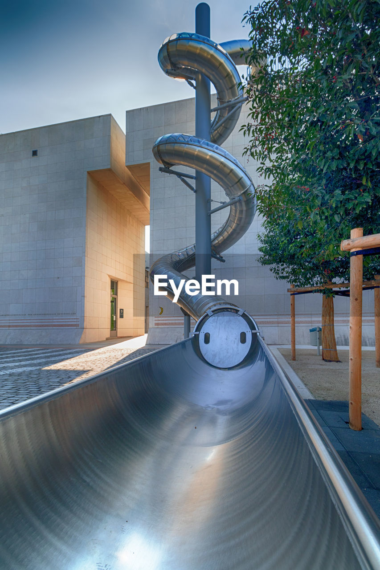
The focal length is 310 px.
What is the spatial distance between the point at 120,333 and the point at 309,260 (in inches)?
600

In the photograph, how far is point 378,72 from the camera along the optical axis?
288 centimetres

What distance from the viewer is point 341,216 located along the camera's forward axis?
358 cm

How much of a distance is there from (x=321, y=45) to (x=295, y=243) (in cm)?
329

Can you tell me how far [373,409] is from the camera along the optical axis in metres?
3.65

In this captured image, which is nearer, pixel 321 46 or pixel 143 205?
pixel 321 46

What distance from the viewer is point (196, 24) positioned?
10516 mm

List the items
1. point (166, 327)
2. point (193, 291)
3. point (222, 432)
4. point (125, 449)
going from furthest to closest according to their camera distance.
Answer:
point (166, 327) → point (193, 291) → point (222, 432) → point (125, 449)

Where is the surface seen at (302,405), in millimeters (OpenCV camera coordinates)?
(499, 534, 1362)

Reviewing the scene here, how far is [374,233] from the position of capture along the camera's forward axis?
13.0 ft

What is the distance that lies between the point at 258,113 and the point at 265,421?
3.95 meters

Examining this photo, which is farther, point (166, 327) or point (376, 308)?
point (166, 327)

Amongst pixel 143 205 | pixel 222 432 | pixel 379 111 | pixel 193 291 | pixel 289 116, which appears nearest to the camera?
pixel 222 432

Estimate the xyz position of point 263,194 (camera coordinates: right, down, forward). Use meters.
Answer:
(1.22, -1.50, 5.10)

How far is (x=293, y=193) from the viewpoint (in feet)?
12.9

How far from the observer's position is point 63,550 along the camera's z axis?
108cm

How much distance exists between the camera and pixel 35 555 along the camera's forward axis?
103cm

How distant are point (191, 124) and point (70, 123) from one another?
679 cm

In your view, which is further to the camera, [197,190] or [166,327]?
[166,327]

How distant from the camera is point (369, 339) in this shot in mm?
12250

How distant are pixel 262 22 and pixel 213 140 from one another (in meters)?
8.10

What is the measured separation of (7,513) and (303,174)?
371 centimetres

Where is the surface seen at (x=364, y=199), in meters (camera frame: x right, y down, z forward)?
(1.67, -0.82, 2.93)
